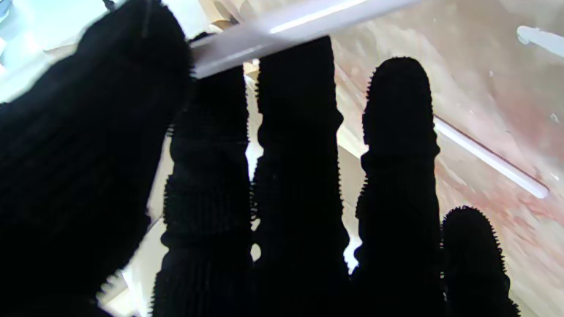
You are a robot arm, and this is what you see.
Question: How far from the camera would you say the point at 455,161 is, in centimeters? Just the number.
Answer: 32.9

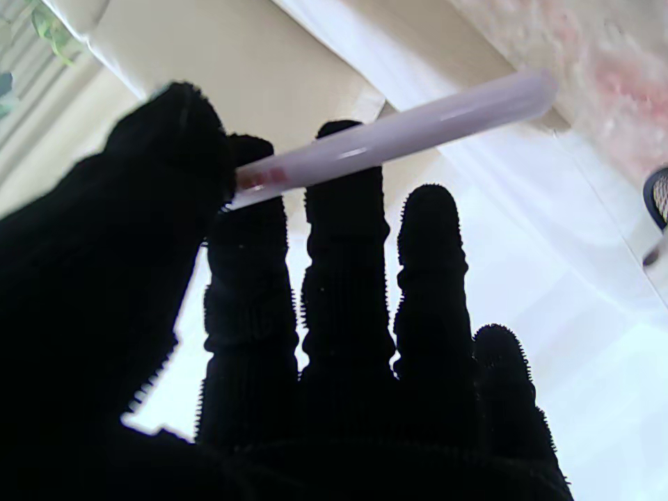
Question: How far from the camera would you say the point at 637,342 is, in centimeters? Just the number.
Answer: 43.5

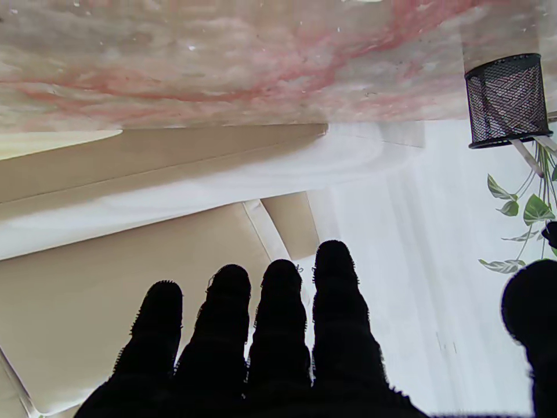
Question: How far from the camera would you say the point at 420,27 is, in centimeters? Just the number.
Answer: 27.7

